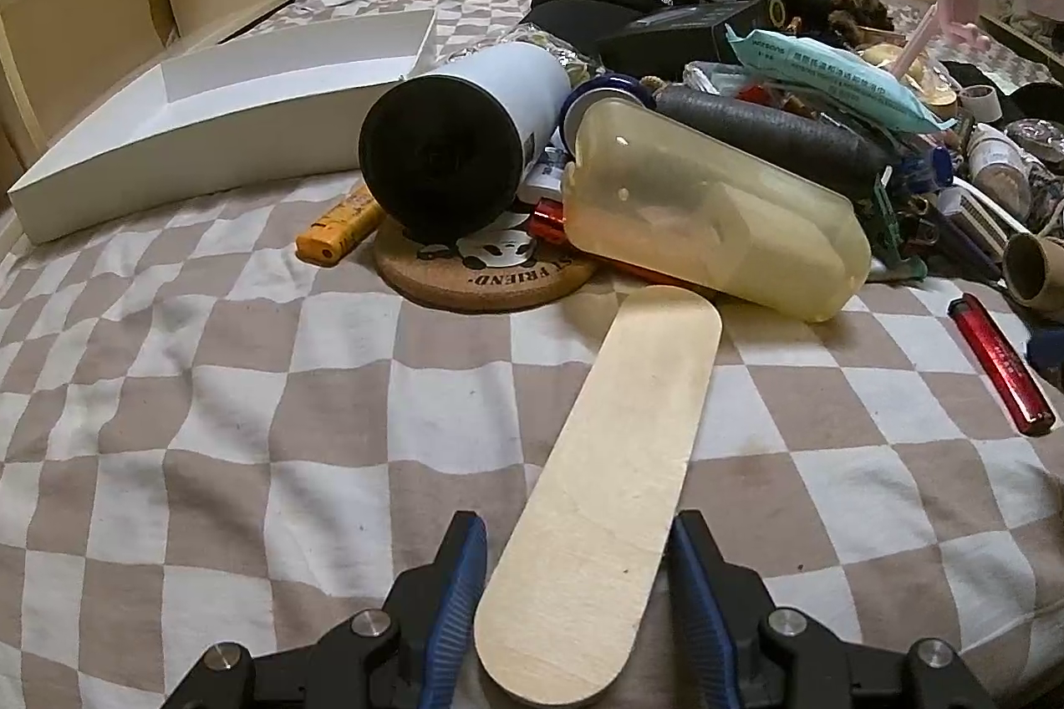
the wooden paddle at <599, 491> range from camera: 11.9 cm.
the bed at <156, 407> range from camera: 13.5 cm.
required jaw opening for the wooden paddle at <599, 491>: 3.3 cm.
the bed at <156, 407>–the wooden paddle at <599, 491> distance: 15.2 cm.
